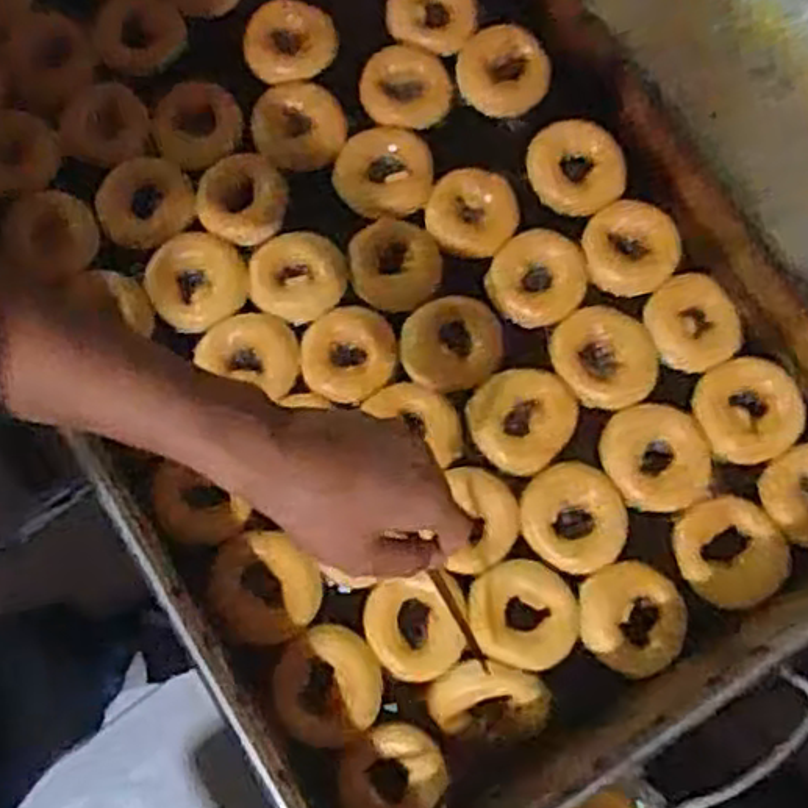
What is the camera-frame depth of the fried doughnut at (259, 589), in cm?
73.3
